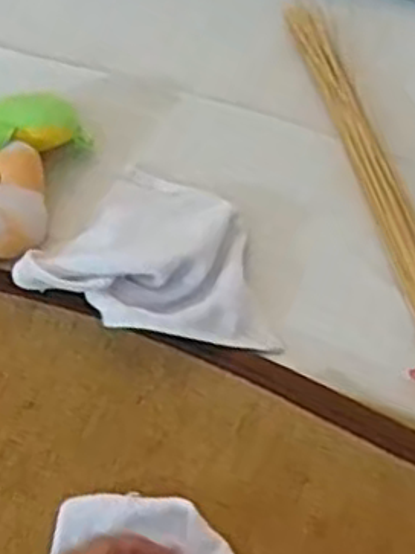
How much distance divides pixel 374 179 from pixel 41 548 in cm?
38.4

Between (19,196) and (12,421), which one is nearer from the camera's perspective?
(12,421)

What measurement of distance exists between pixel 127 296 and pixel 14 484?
0.150m

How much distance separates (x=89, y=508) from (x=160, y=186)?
299 millimetres

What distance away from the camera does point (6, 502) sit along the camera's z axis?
59.4 cm

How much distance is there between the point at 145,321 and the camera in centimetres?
65.6

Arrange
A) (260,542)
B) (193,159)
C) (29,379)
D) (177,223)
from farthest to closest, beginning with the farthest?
(193,159) → (177,223) → (29,379) → (260,542)

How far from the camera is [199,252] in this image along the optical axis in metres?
0.686

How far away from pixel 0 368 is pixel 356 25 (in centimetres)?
51.4

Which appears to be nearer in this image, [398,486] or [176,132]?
[398,486]

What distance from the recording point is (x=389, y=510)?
1.952 feet

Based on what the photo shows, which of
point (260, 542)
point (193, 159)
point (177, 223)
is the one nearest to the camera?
point (260, 542)

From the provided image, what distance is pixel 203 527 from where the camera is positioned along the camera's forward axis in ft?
1.883

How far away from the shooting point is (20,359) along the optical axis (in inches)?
25.74

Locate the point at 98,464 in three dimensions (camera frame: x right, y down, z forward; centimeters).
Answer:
(-7.1, 12.2, 61.0)

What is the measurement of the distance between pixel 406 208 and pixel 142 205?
0.212m

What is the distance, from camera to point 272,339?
0.683m

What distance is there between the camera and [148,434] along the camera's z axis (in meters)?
0.624

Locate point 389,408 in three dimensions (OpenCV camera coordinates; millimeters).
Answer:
(125, 89, 646)

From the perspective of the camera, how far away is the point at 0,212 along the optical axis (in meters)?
0.684

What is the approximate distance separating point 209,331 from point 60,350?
0.352 feet

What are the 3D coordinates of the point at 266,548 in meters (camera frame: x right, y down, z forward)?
(0.036, 0.165, 0.581)

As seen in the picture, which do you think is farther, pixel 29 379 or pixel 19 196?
pixel 19 196
